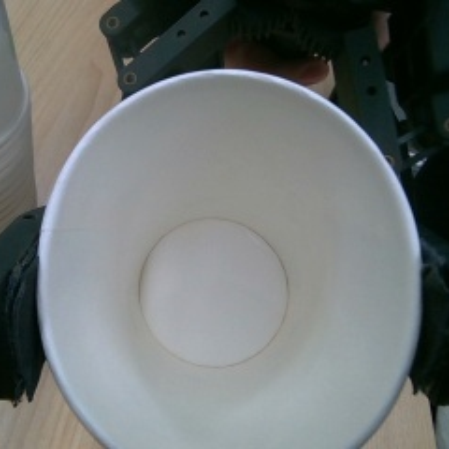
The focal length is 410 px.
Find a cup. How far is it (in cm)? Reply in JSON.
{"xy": [227, 272], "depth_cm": 11.8}
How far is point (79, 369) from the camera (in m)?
0.075
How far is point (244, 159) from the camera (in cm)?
9.5
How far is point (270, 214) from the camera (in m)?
0.107
